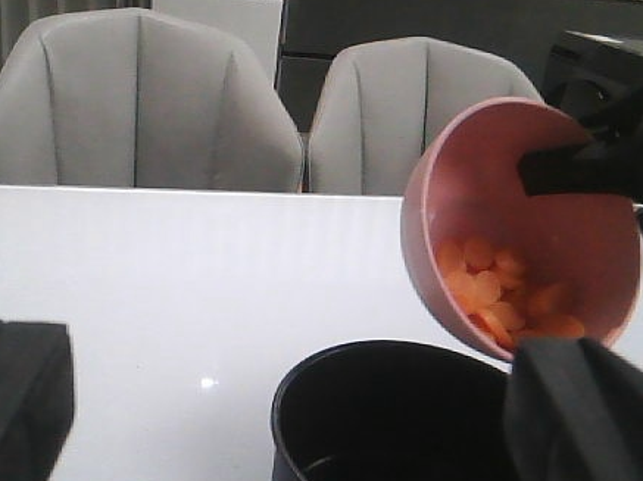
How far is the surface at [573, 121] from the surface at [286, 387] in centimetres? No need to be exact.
21cm
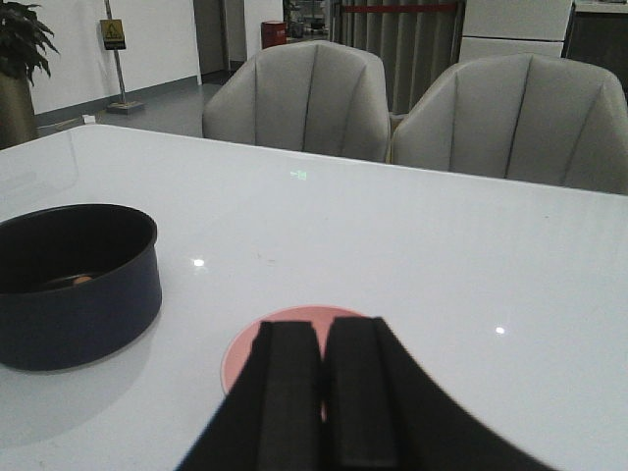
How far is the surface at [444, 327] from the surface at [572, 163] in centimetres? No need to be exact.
69cm
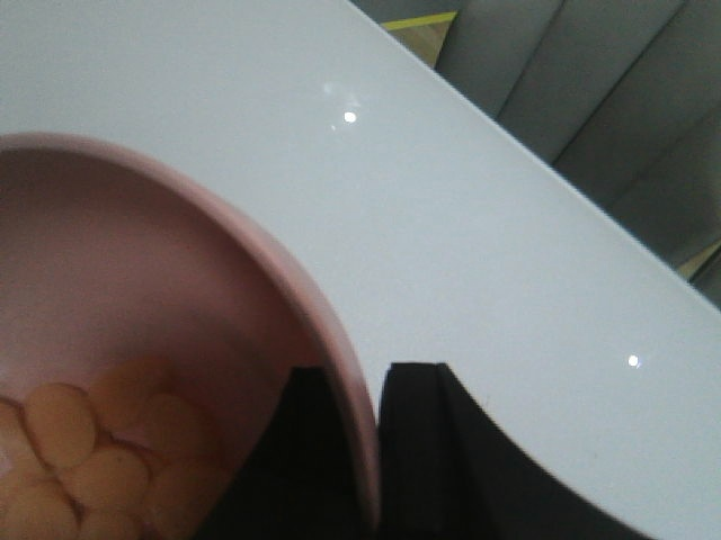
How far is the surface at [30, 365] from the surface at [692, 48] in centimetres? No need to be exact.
87cm
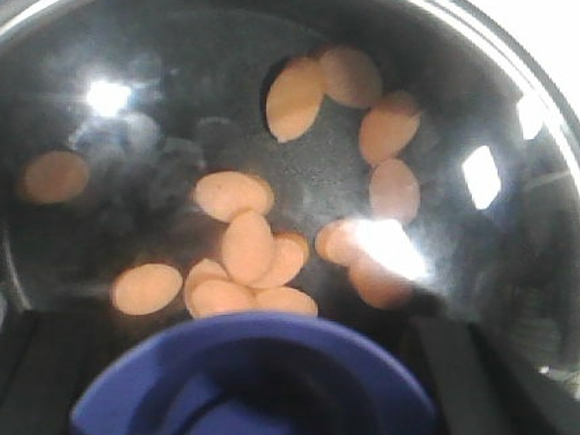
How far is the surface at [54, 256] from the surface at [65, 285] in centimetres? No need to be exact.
1cm
